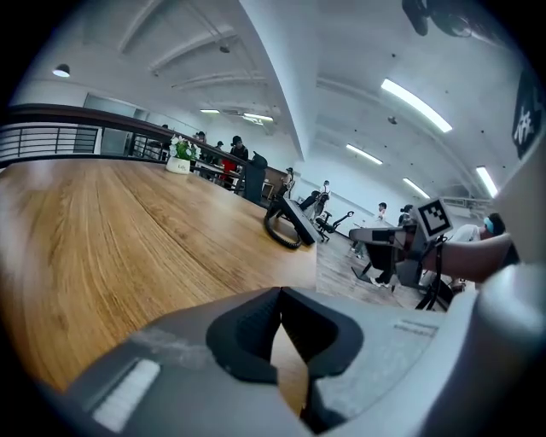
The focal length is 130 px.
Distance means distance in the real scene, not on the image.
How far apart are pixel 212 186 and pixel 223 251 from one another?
49.3cm

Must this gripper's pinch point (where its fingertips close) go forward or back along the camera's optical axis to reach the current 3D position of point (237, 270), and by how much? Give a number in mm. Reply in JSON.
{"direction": "forward", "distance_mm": 74}

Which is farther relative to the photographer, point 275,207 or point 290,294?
point 275,207

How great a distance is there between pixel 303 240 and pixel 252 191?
1.24 meters

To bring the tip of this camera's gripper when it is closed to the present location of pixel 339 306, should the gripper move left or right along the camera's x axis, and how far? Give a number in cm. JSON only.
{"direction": "right", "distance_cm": 3.0}

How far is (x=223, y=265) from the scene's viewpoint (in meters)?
0.18

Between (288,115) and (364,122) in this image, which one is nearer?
(288,115)

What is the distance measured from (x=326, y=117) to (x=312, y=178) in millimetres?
2075

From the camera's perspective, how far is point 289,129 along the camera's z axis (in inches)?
93.76

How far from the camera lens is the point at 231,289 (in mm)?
147

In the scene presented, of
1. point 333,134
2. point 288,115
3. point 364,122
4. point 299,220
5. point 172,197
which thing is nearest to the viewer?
point 172,197

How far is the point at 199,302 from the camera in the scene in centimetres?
11.1

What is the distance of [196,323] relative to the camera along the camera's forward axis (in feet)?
0.16

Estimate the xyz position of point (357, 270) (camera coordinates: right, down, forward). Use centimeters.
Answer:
(176.6, 103.5, 245.9)

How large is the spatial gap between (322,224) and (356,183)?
2.34m

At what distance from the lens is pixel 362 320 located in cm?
4.9

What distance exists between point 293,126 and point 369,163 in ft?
11.36

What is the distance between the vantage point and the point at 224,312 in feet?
0.21

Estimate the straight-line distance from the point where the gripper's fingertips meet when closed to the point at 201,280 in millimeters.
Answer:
104

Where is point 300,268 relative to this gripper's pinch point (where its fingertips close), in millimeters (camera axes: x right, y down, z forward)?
(45, 44, 154)

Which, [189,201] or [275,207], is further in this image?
[275,207]

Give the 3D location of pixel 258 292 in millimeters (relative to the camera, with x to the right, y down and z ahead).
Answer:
(-13, 55, 94)

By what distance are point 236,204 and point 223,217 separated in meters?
0.16

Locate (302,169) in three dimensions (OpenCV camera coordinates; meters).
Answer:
(0.969, -1.964, 4.488)

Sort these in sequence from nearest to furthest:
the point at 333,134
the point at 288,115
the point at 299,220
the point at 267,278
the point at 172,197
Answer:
the point at 267,278 < the point at 172,197 < the point at 299,220 < the point at 288,115 < the point at 333,134

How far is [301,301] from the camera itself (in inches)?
3.09

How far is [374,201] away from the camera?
401.0 cm
